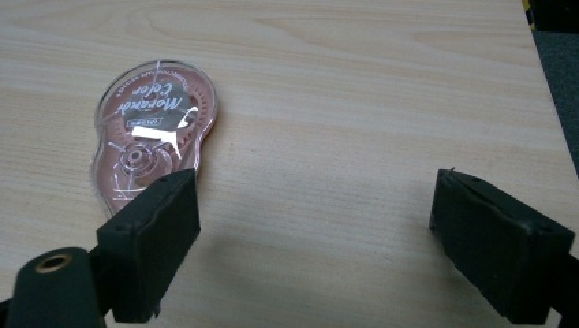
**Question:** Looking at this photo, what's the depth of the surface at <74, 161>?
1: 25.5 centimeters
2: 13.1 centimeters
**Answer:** 2

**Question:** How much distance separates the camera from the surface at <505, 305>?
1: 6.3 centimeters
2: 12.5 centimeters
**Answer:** 1

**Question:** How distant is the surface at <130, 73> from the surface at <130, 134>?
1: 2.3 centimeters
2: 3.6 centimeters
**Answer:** 2

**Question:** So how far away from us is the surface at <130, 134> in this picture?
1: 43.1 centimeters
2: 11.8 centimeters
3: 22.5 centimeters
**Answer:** 2

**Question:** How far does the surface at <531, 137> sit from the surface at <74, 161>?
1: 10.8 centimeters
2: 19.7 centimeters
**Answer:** 2

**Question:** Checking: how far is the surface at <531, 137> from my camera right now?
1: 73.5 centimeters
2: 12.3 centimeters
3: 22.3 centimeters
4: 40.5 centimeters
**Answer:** 2

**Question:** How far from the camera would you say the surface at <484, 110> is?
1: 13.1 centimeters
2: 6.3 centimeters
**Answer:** 1

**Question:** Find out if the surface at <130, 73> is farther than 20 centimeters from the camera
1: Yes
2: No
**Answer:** 2

